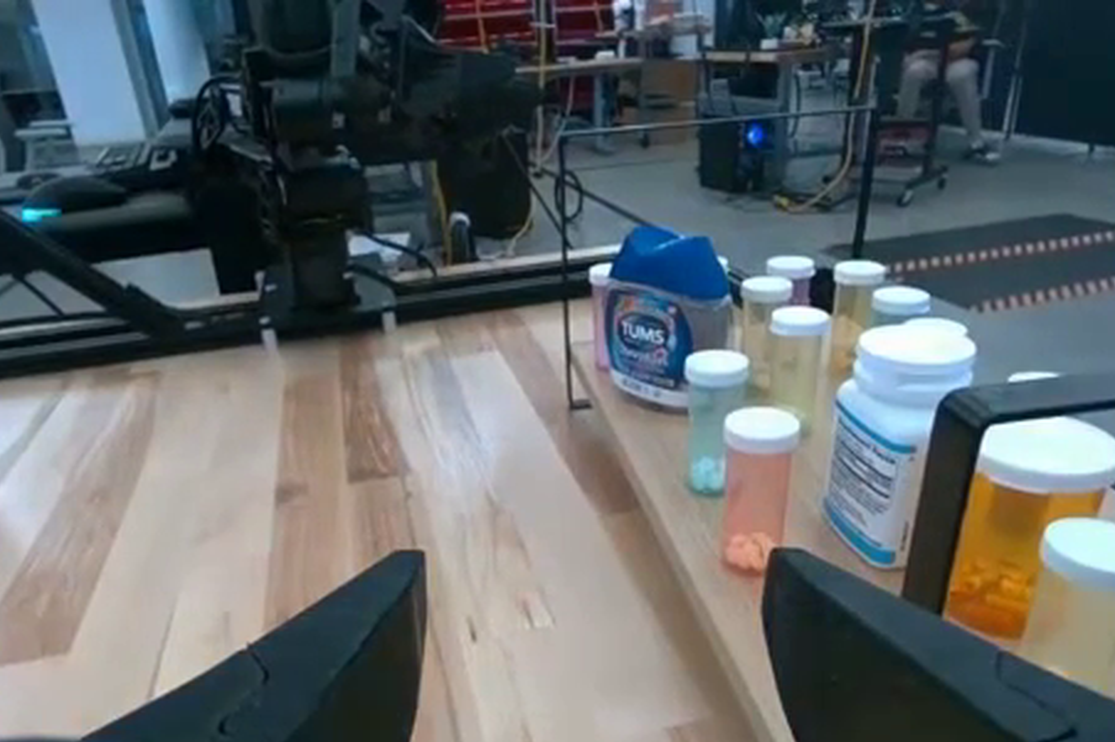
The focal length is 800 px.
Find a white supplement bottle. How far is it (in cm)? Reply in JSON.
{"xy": [913, 361], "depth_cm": 27.4}
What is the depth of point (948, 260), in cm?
344.2
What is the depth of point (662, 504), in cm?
36.2
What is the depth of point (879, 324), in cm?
40.7
